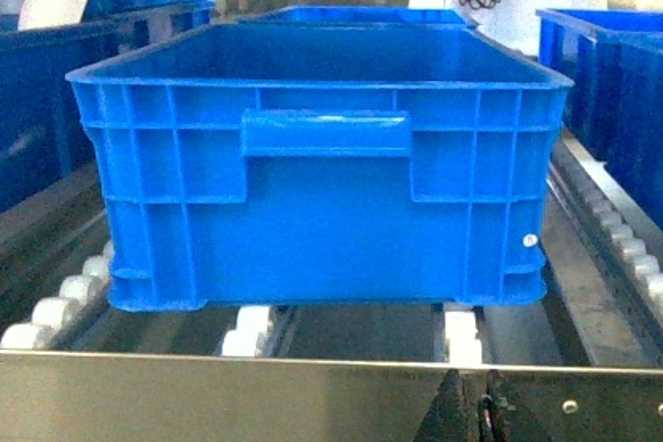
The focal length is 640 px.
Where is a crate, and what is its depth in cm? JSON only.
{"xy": [285, 162], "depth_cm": 41.4}
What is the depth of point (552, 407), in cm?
37.9
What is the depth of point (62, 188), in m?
0.645
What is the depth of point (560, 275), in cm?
47.6
